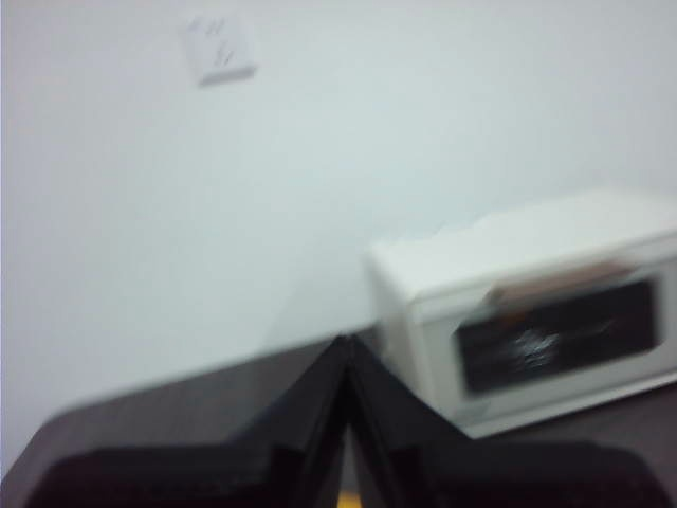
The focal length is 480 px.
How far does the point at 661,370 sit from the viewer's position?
1.721 feet

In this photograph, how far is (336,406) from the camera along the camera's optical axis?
10.2 centimetres

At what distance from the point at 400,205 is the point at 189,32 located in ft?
1.376

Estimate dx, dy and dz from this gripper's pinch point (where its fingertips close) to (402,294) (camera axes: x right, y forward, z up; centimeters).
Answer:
(5.5, 35.3, -1.0)

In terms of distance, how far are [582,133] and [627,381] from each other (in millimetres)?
499

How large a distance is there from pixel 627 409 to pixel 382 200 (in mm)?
462

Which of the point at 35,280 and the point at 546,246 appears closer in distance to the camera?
the point at 546,246

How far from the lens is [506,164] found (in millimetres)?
844

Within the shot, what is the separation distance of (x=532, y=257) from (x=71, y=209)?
2.146ft

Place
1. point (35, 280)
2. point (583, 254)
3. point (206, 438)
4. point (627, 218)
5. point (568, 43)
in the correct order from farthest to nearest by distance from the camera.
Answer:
point (568, 43), point (35, 280), point (206, 438), point (627, 218), point (583, 254)

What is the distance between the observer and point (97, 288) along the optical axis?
759 mm

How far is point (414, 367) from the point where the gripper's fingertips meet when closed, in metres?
0.424

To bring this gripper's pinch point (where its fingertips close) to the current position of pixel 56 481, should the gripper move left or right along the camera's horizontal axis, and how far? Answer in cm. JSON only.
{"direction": "left", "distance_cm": 3.3}

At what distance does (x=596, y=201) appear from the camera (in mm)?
590

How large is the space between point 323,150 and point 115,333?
44.7cm

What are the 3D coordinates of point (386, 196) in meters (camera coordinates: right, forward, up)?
(0.069, 0.818, 0.100)

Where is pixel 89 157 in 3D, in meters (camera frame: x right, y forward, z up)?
(-0.382, 0.718, 0.145)

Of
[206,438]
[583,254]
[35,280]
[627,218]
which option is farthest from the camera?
[35,280]

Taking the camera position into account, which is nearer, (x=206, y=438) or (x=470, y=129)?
(x=206, y=438)

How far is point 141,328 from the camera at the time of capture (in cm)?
78.6

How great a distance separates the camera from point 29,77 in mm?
681

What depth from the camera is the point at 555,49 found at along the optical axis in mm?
805

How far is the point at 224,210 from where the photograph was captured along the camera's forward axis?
2.528 ft

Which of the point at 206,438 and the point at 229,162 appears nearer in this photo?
the point at 206,438

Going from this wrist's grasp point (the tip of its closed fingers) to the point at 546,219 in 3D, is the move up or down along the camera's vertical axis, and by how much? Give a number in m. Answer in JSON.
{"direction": "up", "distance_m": 0.071}

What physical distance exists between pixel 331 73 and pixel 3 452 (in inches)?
31.10

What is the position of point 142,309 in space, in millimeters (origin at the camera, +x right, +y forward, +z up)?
(-330, 780, -89)
